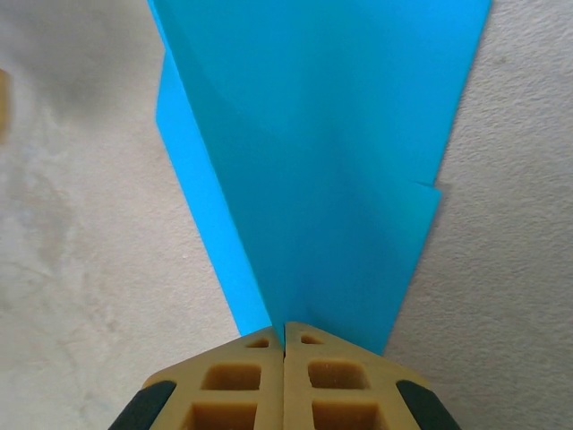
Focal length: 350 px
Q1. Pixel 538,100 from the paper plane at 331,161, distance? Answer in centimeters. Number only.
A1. 4.4

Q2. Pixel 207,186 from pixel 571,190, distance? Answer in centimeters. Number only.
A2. 9.3

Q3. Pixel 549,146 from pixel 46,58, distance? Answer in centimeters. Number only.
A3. 20.1

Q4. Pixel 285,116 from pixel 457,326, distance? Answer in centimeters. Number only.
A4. 6.5

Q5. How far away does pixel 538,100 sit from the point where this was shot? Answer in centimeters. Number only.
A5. 6.9

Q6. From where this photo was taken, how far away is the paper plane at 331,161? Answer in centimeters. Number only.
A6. 8.9

